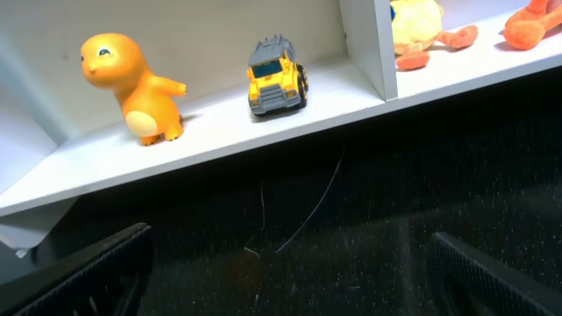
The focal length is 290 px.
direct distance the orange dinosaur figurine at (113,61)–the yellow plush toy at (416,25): 32.8 centimeters
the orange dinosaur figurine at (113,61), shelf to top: 13.1 centimeters
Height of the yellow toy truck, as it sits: 6.9 centimeters
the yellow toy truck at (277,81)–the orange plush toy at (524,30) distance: 23.9 centimeters
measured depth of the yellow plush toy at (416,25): 31.2 centimeters
